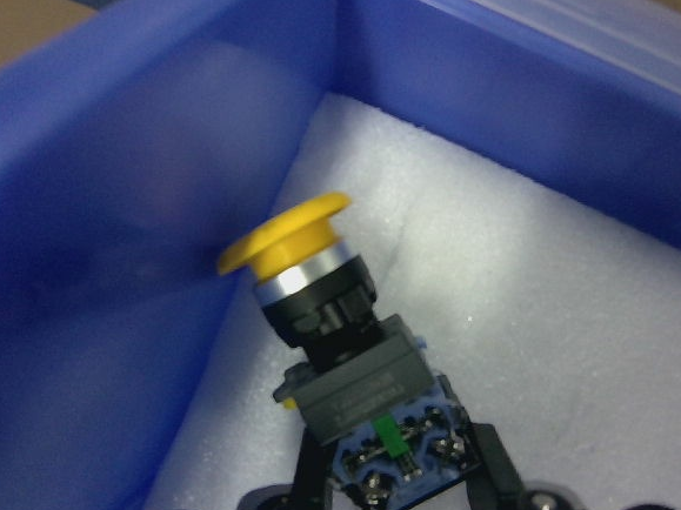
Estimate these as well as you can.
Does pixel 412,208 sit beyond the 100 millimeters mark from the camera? yes
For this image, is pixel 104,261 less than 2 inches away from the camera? no
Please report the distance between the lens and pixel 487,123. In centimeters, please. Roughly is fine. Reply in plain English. Relative to the camera, pixel 487,123 sits at a depth of 16 centimeters.
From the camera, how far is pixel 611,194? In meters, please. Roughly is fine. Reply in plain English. Pixel 611,194 lies at roughly 0.17 meters from the camera.
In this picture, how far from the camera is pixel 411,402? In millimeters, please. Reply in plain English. From the lens, pixel 411,402 is about 137 millimeters away.
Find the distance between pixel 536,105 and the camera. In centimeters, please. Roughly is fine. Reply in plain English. Pixel 536,105 appears at a camera distance of 15 centimeters.
